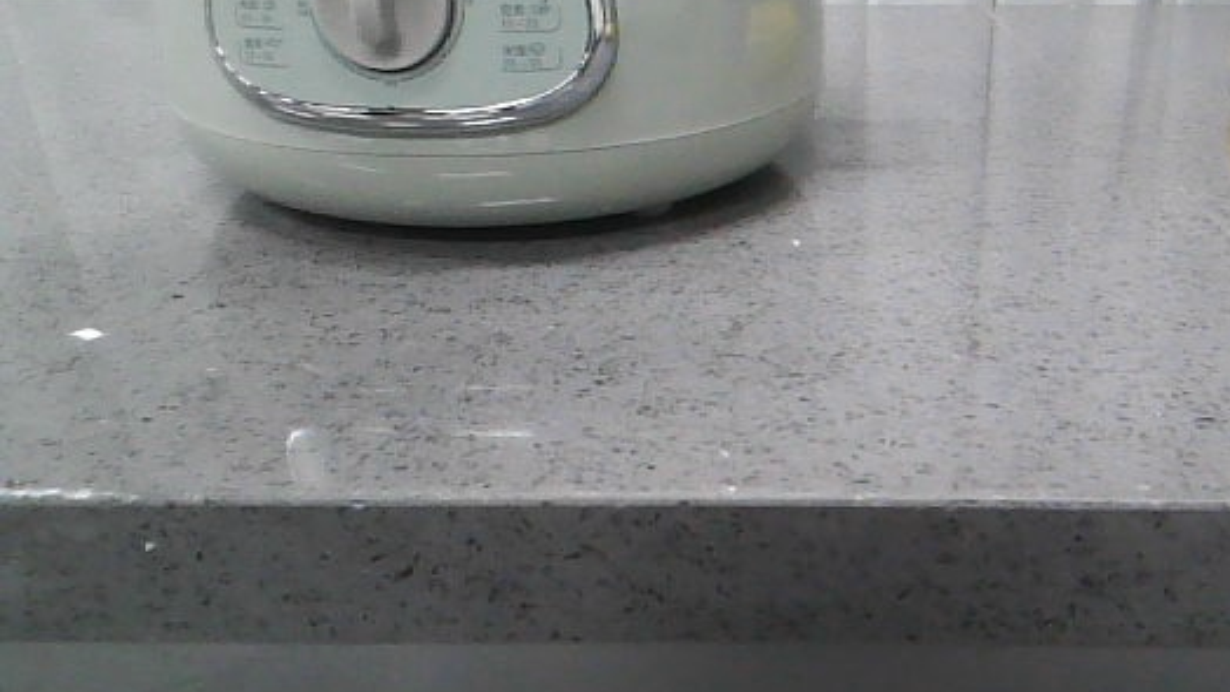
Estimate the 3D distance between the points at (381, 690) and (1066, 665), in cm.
17.4
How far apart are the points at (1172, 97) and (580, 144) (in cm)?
63.8
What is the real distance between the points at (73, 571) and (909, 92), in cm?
69.0
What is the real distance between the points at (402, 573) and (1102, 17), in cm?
73.4
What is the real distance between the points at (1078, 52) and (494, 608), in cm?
72.0
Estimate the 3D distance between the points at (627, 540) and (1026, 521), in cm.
8.7
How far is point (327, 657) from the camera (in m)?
0.291
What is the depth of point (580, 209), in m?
0.370
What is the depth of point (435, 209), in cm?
35.9
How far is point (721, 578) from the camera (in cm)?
25.8
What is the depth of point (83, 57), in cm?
85.4
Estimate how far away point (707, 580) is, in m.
0.258
